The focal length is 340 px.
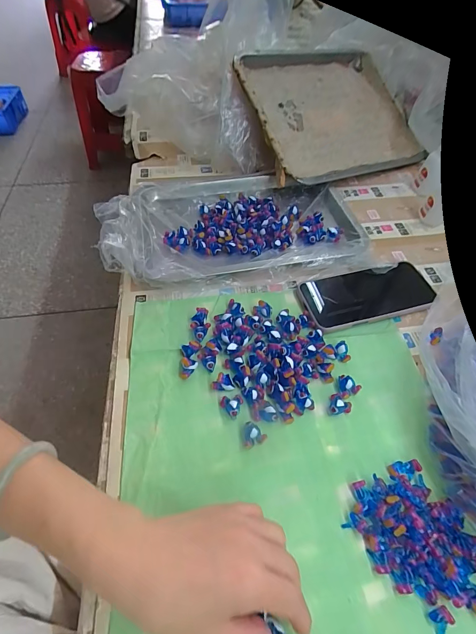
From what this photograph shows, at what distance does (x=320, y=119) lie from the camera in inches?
23.84

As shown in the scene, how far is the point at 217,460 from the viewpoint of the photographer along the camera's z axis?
0.30 m

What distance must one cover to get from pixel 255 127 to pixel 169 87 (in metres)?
0.15

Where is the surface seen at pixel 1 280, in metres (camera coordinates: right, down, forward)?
(-1.025, -0.157, 1.473)

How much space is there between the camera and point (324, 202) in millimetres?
532

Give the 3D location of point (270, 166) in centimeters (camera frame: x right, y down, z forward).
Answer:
(5.3, -24.3, 54.8)

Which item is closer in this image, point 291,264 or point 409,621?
point 409,621

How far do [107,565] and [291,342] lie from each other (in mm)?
250

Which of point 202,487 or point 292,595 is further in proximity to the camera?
point 202,487

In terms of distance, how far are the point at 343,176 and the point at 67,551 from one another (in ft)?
1.93

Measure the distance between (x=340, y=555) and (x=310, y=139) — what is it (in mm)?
587

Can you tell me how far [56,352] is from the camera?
4.027 ft

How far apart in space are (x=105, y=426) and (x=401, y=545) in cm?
26.6

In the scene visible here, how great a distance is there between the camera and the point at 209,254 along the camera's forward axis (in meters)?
0.46

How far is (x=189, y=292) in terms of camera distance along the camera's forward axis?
420 millimetres

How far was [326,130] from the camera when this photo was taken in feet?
1.98

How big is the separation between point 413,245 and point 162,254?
0.36 m

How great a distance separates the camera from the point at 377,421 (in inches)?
12.91

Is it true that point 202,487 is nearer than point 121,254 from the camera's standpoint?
Yes

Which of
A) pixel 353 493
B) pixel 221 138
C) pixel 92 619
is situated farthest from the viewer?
pixel 221 138

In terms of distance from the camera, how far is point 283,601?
0.20m

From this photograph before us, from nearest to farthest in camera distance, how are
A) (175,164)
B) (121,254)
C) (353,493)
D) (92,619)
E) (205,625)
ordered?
(205,625) < (92,619) < (353,493) < (121,254) < (175,164)

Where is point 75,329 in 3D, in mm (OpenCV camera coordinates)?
(-612, 45, 1280)
